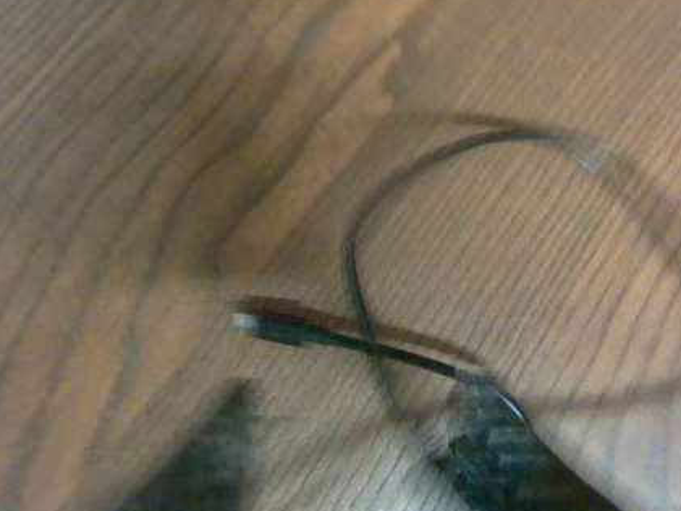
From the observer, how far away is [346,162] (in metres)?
0.21

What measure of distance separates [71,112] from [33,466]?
139 mm

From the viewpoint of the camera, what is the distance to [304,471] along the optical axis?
19.4cm

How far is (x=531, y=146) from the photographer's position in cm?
21.0

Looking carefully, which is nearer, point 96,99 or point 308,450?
point 308,450

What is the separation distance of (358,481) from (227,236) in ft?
0.34

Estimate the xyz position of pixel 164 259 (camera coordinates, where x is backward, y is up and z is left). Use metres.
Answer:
(-0.206, -0.002, 0.069)

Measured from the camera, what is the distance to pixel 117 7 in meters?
0.22

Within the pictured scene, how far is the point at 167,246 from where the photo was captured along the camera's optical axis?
207 millimetres

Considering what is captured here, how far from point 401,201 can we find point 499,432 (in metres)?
0.14

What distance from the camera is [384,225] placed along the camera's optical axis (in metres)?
0.21

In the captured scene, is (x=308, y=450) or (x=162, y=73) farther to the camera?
(x=162, y=73)

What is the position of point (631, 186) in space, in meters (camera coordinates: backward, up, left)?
(-0.206, 0.028, -0.117)

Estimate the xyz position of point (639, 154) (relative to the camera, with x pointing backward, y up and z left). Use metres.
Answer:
(-0.208, 0.041, -0.121)

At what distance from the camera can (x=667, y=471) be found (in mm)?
190

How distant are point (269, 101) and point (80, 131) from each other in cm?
7.9

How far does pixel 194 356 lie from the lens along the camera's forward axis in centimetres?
20.1

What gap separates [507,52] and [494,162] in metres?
0.05

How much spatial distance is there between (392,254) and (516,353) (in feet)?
0.20

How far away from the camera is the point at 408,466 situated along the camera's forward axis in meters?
0.19
